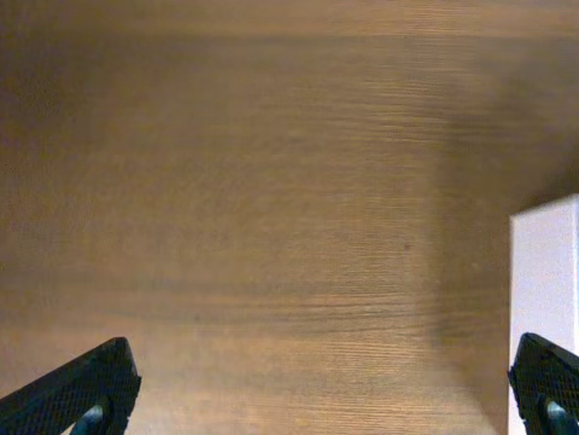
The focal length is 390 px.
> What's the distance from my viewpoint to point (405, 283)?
327 millimeters
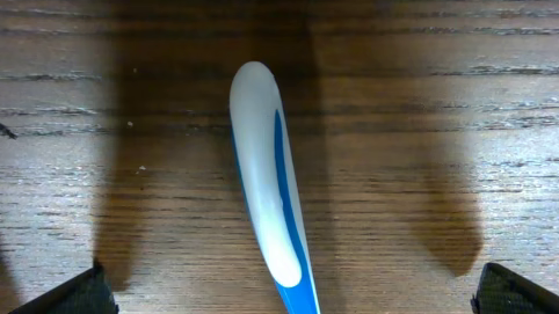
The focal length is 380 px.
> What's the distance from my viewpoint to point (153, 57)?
66 millimeters
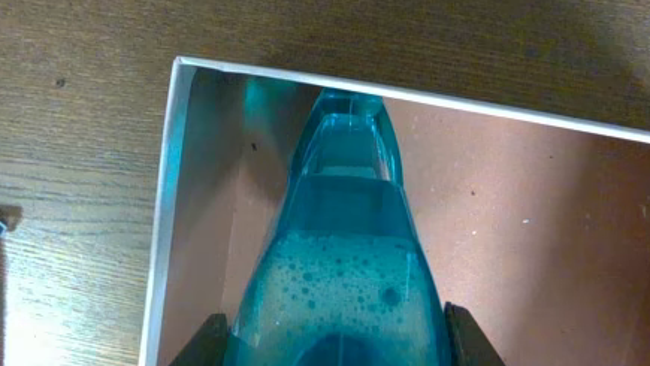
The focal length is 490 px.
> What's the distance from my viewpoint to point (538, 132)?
210 millimeters
